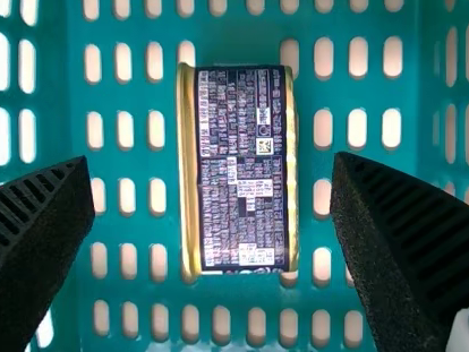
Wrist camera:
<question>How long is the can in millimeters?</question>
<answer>roughly 90 millimeters</answer>
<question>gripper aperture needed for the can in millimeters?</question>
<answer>roughly 50 millimeters</answer>
